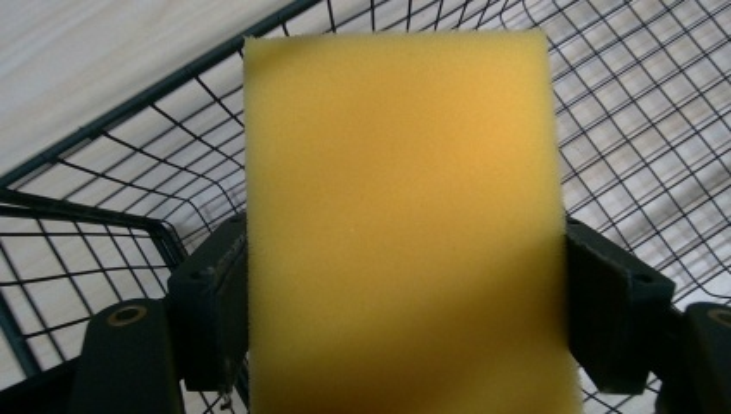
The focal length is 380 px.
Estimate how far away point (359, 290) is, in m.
0.076
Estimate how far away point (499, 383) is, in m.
0.076
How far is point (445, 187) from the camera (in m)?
0.077
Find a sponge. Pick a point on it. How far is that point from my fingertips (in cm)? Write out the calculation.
Where the fingertips would meet: pixel (397, 232), depth ≈ 11.4 cm
Sponge: pixel (400, 225), depth ≈ 7.7 cm
Forward = object depth - fingertip depth = 7.7 - 11.4 = -3.7 cm
Right of the fingertips ≈ -0.2 cm
Down from the fingertips ≈ -0.4 cm
Total distance = √(forward² + right² + down²) = √((-3.7)² + (-0.2)² + (-0.4)²) = 3.7 cm
